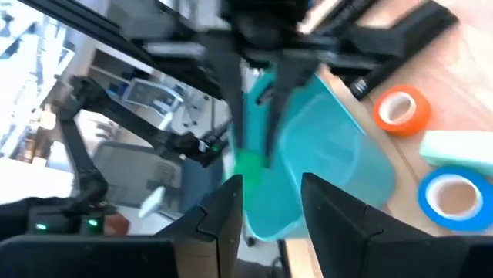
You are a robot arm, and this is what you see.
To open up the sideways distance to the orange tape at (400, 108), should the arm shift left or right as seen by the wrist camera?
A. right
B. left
B
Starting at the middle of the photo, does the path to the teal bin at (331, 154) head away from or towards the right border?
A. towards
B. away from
A
